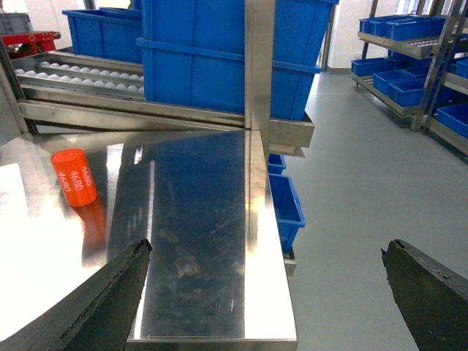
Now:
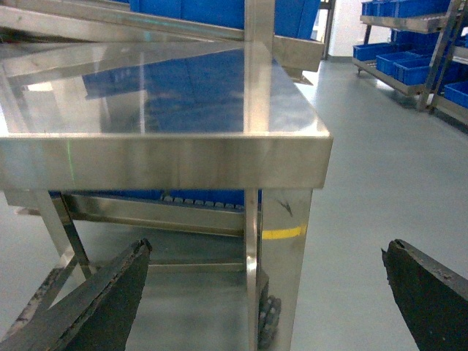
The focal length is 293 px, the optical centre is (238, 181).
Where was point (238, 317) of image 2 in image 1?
out of view
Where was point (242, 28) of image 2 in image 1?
[243, 113]
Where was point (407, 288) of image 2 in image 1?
on the gripper
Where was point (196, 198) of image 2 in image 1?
hidden
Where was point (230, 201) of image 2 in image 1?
hidden
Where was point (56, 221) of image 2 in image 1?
hidden
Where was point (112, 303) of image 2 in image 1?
on the gripper
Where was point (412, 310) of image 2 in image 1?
on the gripper
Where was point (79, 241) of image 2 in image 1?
hidden
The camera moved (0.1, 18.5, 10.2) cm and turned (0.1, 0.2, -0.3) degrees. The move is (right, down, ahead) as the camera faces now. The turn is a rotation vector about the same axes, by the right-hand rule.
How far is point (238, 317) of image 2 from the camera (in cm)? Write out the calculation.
Match in image 1: out of view, so can't triangulate
Depth ≈ 94.2 cm
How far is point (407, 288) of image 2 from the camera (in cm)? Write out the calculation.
Match in image 1: it moves with the camera, so can't triangulate
Depth ≈ 8.6 cm
